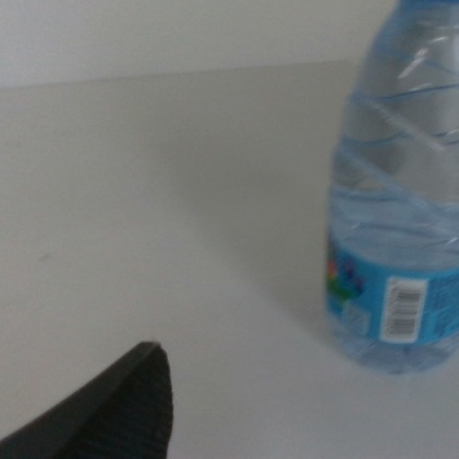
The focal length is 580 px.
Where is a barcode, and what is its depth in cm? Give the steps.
Location: (405, 290)
Opposite edges: (385, 307), (422, 313)
Size in the image = √((422 - 385)² + (313 - 307)²) = 37 px
True size ≈ 1.4 cm
Depth = focal length · true size / size in the image = 580 · 1.4 / 37 = 21.9 cm
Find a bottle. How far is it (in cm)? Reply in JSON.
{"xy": [422, 153], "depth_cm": 19.2}
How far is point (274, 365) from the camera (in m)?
0.253
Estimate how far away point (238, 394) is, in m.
0.240
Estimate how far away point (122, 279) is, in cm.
29.2
